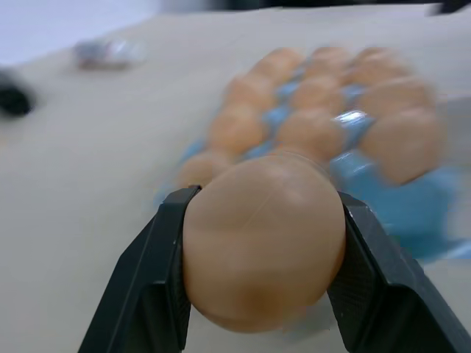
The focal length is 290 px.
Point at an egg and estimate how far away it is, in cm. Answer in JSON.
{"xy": [263, 228], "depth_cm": 6.5}
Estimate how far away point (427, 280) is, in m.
0.061
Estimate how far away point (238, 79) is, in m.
0.235
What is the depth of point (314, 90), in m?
0.204
